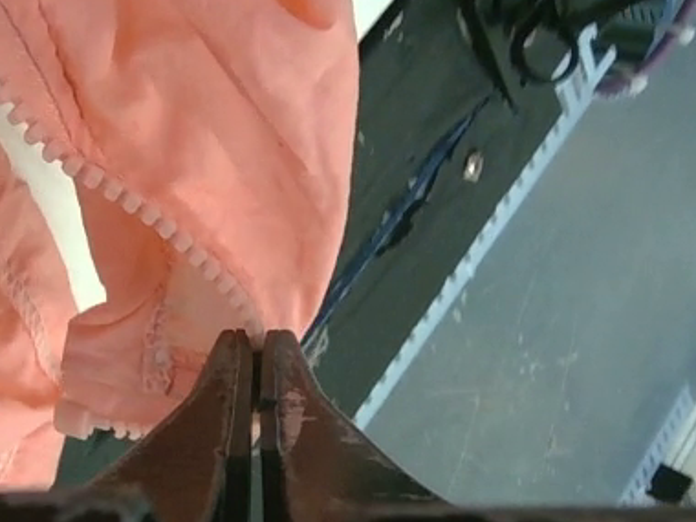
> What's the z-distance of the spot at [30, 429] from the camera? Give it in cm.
19.6 centimeters
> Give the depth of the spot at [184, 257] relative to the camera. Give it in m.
0.141 meters
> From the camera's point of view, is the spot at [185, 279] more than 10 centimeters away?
yep
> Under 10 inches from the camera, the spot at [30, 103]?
yep
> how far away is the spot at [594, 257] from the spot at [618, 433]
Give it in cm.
17.3 centimeters
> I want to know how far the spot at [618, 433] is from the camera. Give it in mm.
562 millimeters
